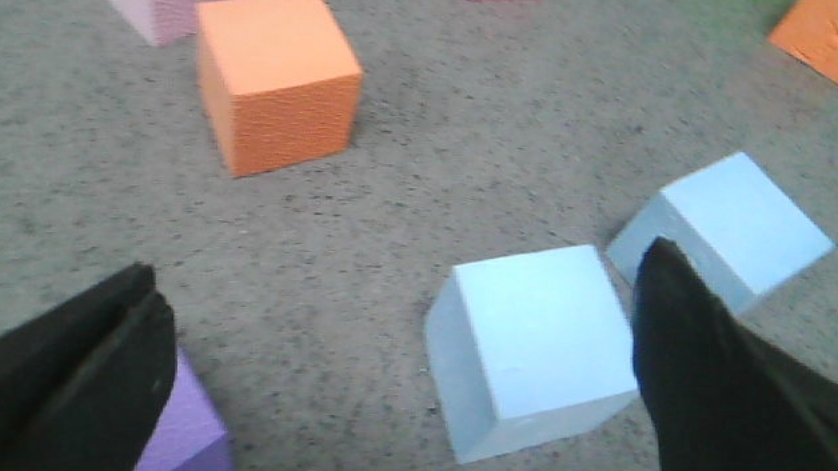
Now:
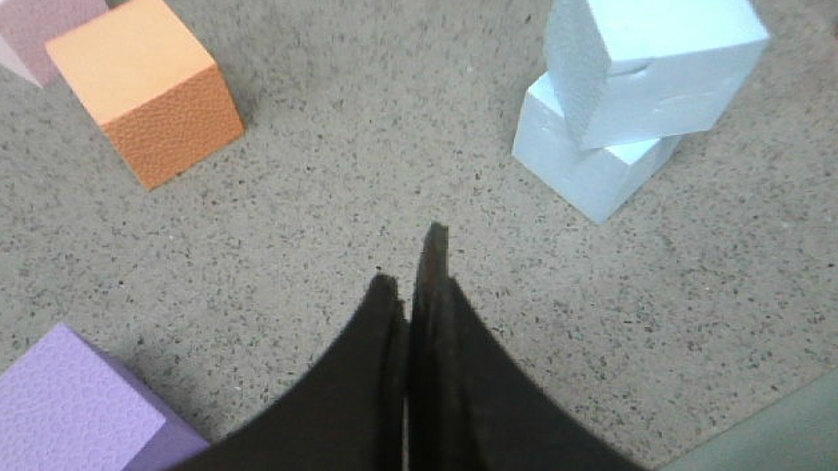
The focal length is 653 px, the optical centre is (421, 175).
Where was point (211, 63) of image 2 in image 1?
[356, 71]
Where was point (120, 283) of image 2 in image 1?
[178, 264]
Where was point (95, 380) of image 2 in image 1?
hidden
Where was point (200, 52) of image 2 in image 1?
[349, 59]
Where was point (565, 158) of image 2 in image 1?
hidden
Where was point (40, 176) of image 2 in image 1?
[127, 130]
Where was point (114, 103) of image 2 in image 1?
[252, 78]
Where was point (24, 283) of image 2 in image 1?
[75, 234]
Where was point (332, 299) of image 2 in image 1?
[394, 347]
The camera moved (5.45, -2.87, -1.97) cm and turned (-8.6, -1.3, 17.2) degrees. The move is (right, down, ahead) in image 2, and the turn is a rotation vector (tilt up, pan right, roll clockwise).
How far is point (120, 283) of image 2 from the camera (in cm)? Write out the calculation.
Match in image 1: (178, 264)
Lens distortion: small
Corrected for the turn = (178, 264) rotated by (8.6, 1.3, -17.2) degrees = (220, 230)
Shift in x = 220 − 120 = 100 px
Pixels from centre = 220 − 421 = -201 px
Depth = (focal length × move right − pixels from centre × move ahead) / shift = (653 × 5.45 − (-201) × (-1.97)) / 100 = (3558.85 − 395.97) / 100 = 3162.88 / 100 = 31.6 cm
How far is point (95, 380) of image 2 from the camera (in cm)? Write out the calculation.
Match in image 1: hidden, so can't triangulate
Estimated depth ≈ 23.7 cm
